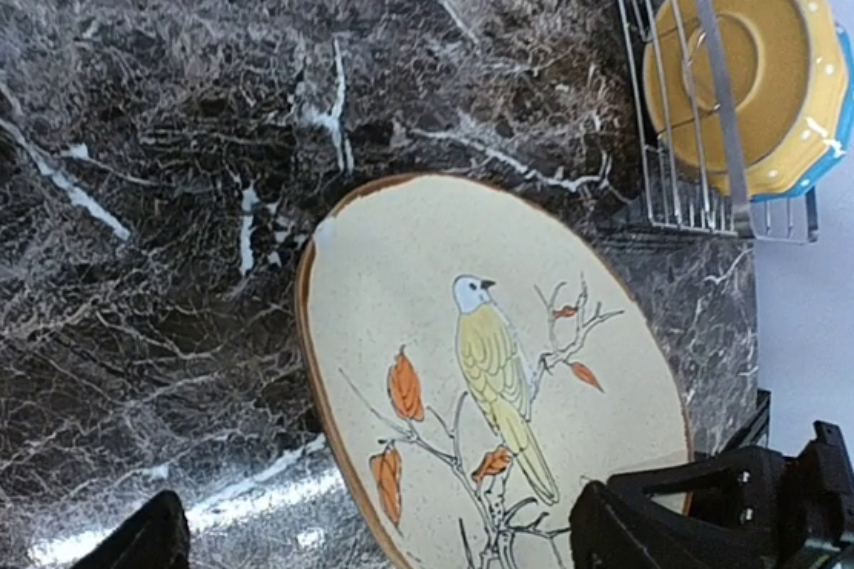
Operator: what side of the gripper is the rack seen at x=690, y=69 on, horizontally speaking, in this image? Format: JSON
Robot: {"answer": "right"}
Operator: If the gripper were moved 10 cm forward, would its fingertips pass beyond the yellow plate seen at x=751, y=62? Format: JSON
Robot: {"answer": false}
Operator: As seen in the picture, which way should the gripper move horizontally to make room between itself and the yellow plate seen at x=751, y=62? Format: JSON
Robot: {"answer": "left"}
